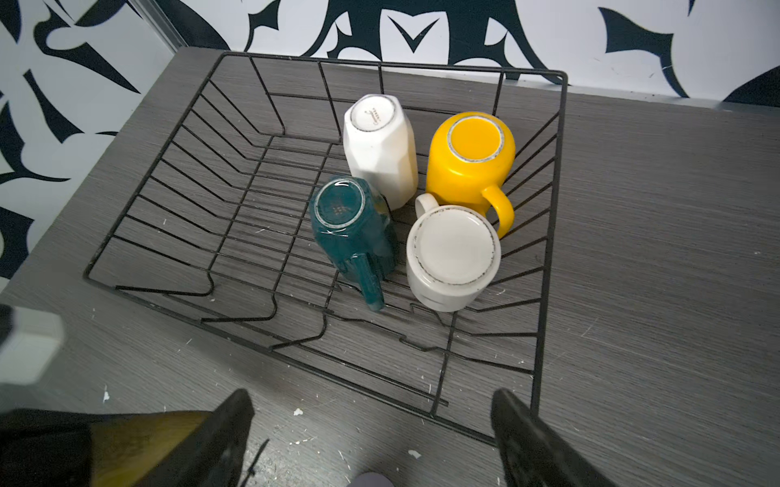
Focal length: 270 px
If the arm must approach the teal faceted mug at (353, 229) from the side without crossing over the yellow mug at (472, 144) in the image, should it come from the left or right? left
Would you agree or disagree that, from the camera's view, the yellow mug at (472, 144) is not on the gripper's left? agree
